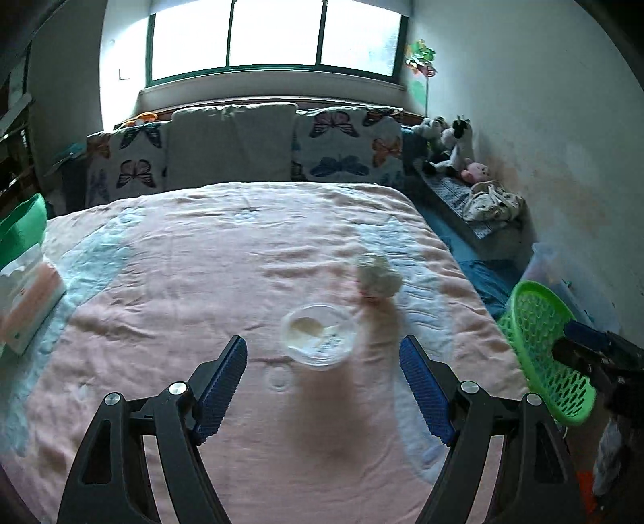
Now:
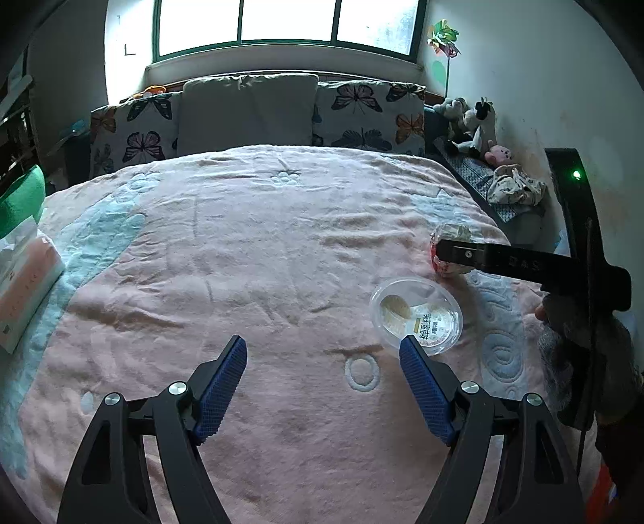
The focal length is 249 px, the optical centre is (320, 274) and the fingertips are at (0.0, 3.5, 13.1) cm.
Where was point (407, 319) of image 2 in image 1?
[315, 337]
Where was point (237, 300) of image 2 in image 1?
[194, 320]
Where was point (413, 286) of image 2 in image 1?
[327, 310]
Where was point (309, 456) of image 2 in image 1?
[231, 435]
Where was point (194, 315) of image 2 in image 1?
[163, 330]
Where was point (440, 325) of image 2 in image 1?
[341, 342]
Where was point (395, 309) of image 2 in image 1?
[304, 329]
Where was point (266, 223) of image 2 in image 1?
[223, 257]
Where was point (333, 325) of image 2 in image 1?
[260, 340]
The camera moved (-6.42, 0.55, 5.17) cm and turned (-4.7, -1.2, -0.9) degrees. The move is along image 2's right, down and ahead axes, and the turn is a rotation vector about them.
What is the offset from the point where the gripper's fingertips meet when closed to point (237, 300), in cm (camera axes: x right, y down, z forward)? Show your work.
In image 1: (194, 320)
Lens distortion: too large to triangulate
Depth ≈ 19.1 cm
Right of the camera ≈ -6.7 cm
Down from the camera ≈ 2.1 cm
Offset = (right, down, depth) − fingertips = (-6.7, 2.1, 19.1) − (0.0, 3.5, 13.1) = (-6.7, -1.4, 6.0) cm
Between the fingers? no
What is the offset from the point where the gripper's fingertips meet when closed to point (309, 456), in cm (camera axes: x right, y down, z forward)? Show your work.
In image 1: (231, 435)
Lens distortion: too large to triangulate
Depth ≈ 12.1 cm
Right of the camera ≈ -0.7 cm
Down from the camera ≈ 11.0 cm
Offset = (right, down, depth) − fingertips = (-0.7, 11.0, 12.1) − (0.0, 3.5, 13.1) = (-0.7, 7.5, -1.0) cm
Between the fingers? no
